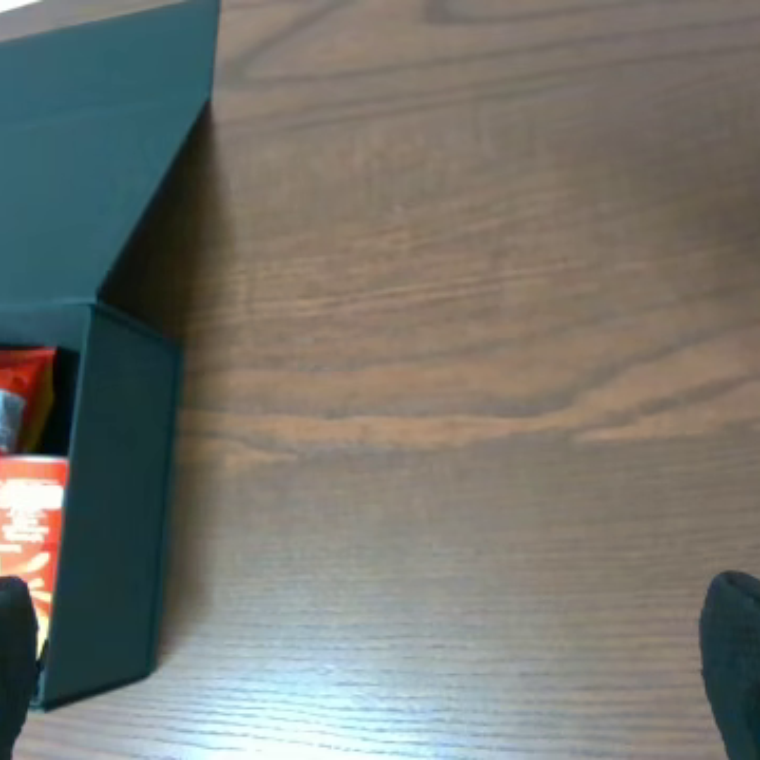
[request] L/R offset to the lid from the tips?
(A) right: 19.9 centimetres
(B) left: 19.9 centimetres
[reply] (B)
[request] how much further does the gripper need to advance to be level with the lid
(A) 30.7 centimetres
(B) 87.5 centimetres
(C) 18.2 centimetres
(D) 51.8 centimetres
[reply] (A)
